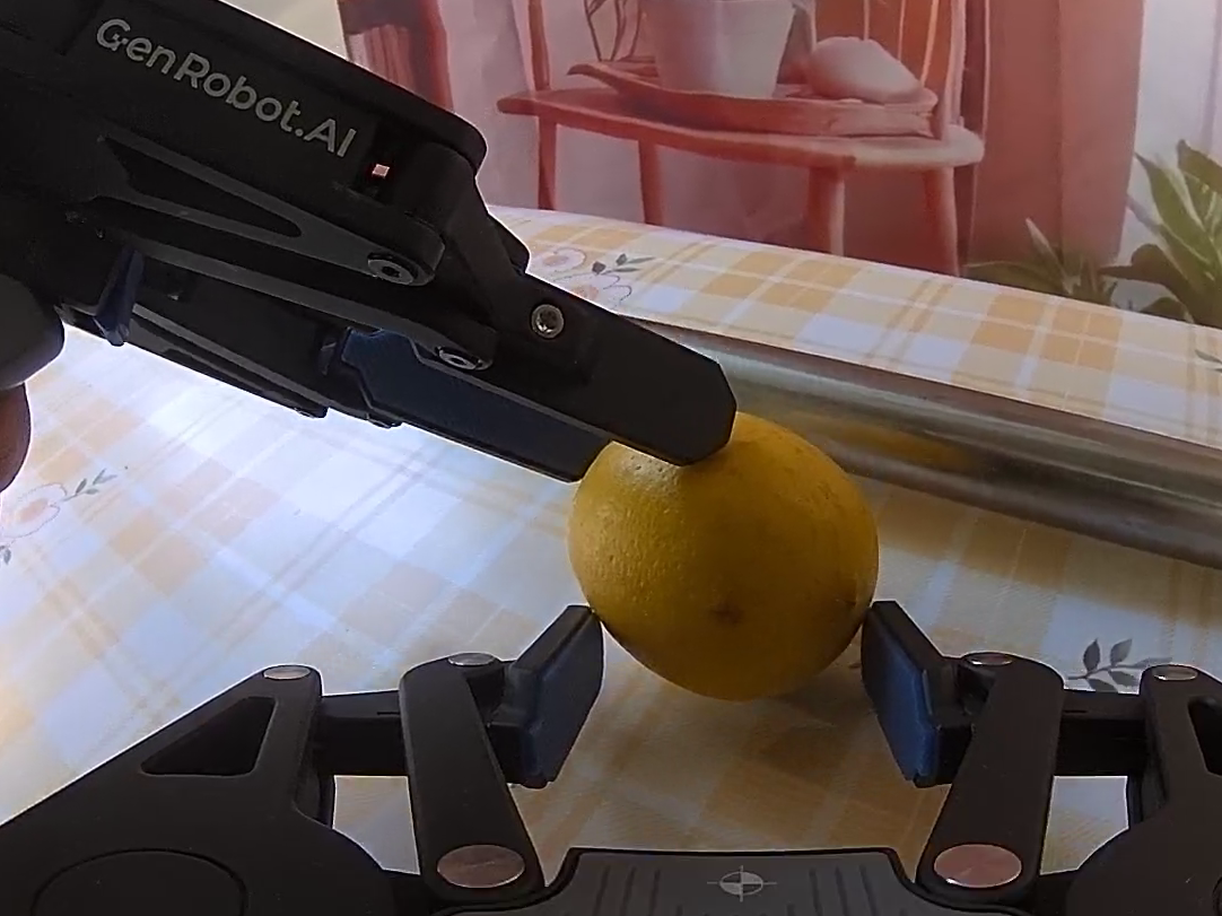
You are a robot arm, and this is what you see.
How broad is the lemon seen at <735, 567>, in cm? 4.8 cm.
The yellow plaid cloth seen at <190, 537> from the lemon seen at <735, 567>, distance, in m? 0.193 m.
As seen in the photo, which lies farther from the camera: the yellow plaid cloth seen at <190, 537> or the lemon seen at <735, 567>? The yellow plaid cloth.
